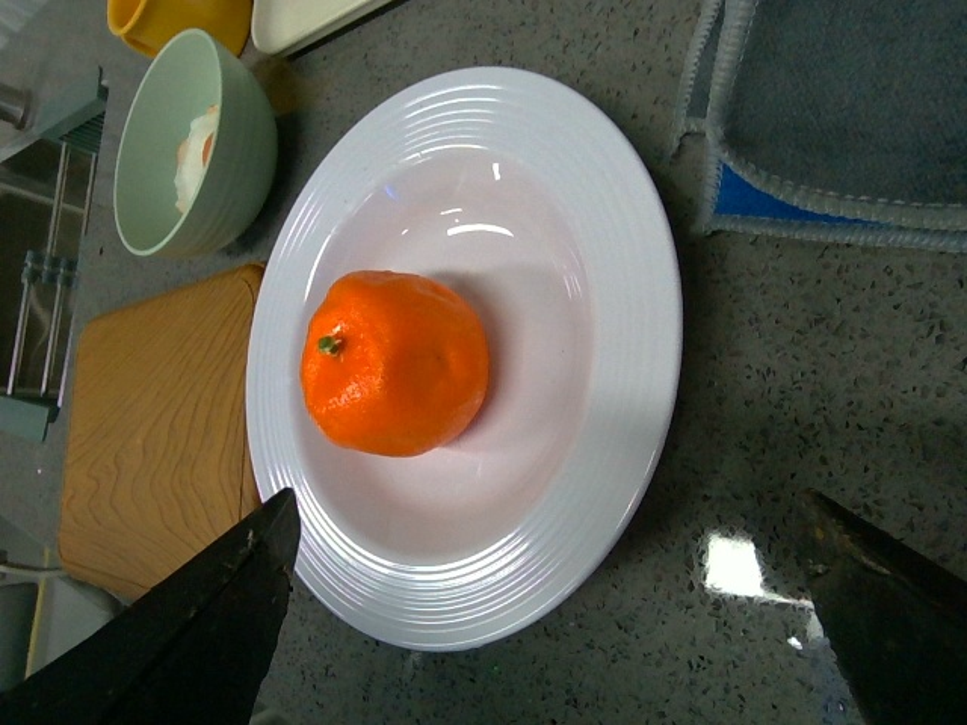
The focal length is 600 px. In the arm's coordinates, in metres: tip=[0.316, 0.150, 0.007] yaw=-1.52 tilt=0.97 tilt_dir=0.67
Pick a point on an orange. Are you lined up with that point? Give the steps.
Orange: at (395, 370)
Going straight down, the gripper lands at: (739, 504)
Error right in the image ≈ -0.090 m
Error up in the image ≈ 0.043 m
Image right, in the arm's axes = (cos(yaw), sin(yaw)) = (cos(-1.52), sin(-1.52)) = (0.051, -0.999)
Image up, in the arm's axes = (-sin(yaw), cos(yaw)) = (0.999, 0.051)
Move = error right × image right + error up × image up = -0.090 × (0.051, -0.999) + 0.043 × (0.999, 0.051) = (0.038, 0.092) m
Target = tip + move = (0.316, 0.150) + (0.038, 0.092) = (0.354, 0.242) m
Length of the move = √(0.038² + 0.092²) = 0.100 m
Lined up (within 0.02 m)? 0.100 ≥ 0.02, so no
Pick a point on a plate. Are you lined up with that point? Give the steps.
Plate: at (485, 182)
Going straight down, the gripper lands at: (739, 504)
Error right in the image ≈ -0.080 m
Error up in the image ≈ 0.123 m
Image right, in the arm's axes = (cos(yaw), sin(yaw)) = (cos(-1.52), sin(-1.52)) = (0.051, -0.999)
Image up, in the arm's axes = (-sin(yaw), cos(yaw)) = (0.999, 0.051)
Move = error right × image right + error up × image up = -0.080 × (0.051, -0.999) + 0.123 × (0.999, 0.051) = (0.119, 0.086) m
Target = tip + move = (0.316, 0.150) + (0.119, 0.086) = (0.435, 0.236) m
Length of the move = √(0.119² + 0.086²) = 0.147 m
Lined up (within 0.02 m)? 0.147 ≥ 0.02, so no
